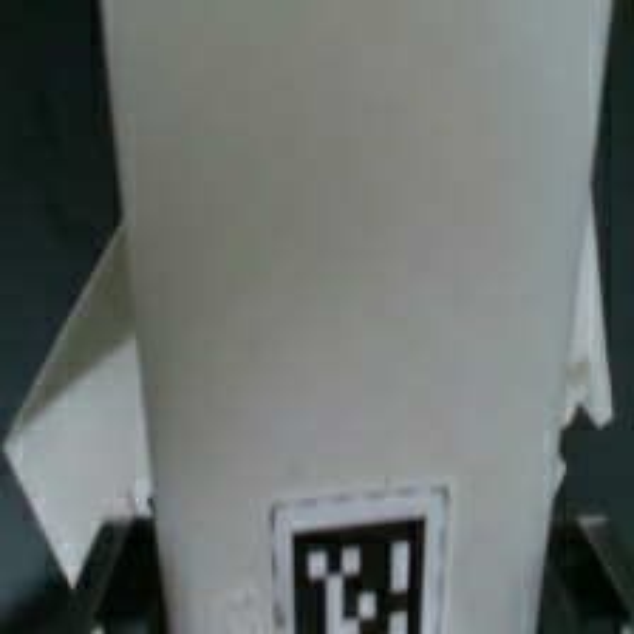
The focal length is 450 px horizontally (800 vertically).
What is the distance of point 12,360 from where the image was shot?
223 millimetres

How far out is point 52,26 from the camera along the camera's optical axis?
195 millimetres

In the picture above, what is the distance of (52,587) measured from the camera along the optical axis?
0.251 m

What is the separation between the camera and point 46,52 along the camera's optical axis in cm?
19.7

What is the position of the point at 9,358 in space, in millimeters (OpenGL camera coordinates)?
(-155, -13, -222)

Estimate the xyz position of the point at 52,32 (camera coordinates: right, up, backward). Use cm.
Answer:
(-11.8, 6.9, -19.6)

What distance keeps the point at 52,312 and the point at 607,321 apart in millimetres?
300

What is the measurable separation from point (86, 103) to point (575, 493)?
30.2 cm

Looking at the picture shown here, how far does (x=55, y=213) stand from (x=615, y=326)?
302mm

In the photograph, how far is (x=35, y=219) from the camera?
0.691 feet

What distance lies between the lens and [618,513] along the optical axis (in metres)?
0.290

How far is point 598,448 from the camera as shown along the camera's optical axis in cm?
27.8

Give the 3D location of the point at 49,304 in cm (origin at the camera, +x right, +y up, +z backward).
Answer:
(-13.3, 0.2, -22.0)

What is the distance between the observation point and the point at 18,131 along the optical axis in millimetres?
202

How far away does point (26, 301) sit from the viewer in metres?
0.218

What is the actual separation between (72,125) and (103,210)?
25mm

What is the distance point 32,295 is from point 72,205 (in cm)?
3.4

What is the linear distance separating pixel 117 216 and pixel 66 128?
30 millimetres
